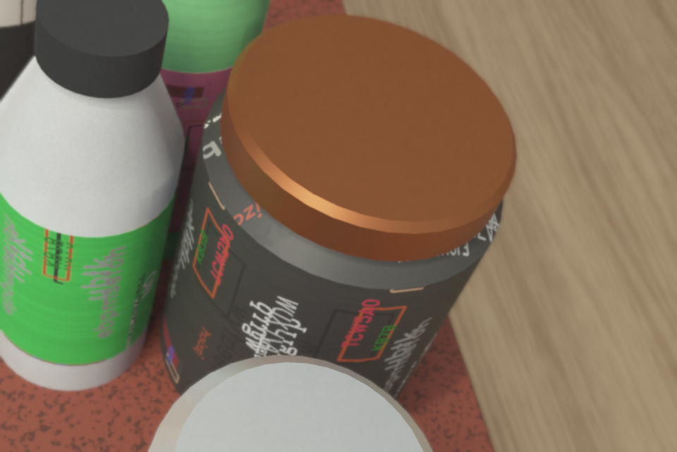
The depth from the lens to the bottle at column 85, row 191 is 0.245 metres.
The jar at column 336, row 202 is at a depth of 0.234 metres.
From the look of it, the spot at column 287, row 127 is 0.245 metres from the camera.
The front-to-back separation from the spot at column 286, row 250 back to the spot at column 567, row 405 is 0.940 metres.
